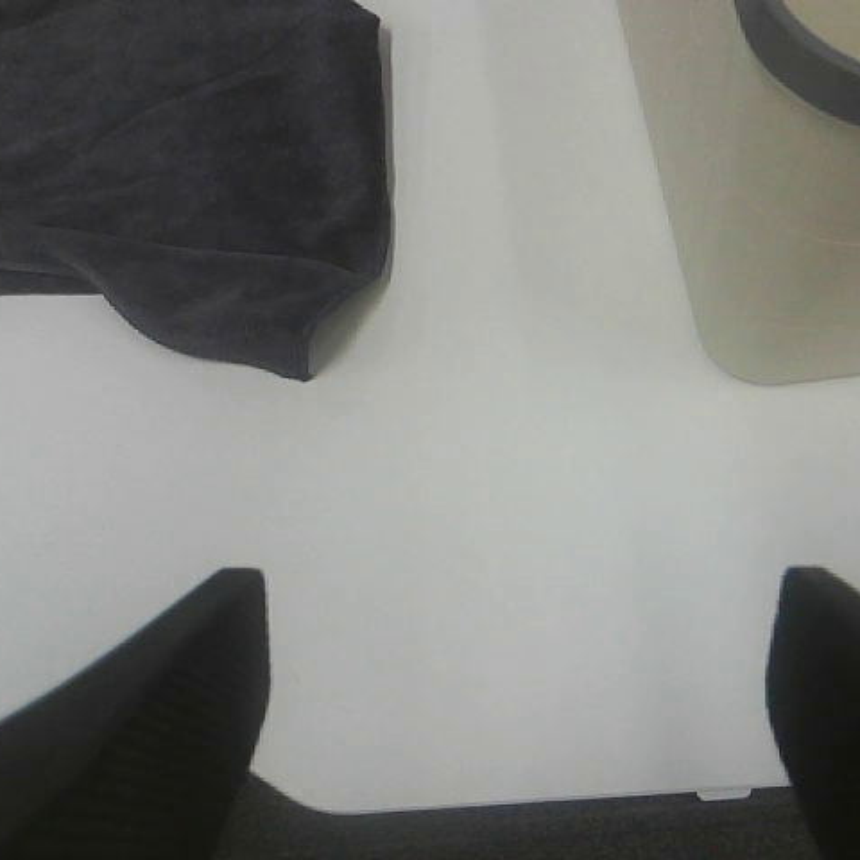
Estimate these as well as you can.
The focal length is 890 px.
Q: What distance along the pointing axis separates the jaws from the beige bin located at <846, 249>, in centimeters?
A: About 20.3 cm along the axis.
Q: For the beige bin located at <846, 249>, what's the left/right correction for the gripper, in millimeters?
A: Should be 117 mm to the right.
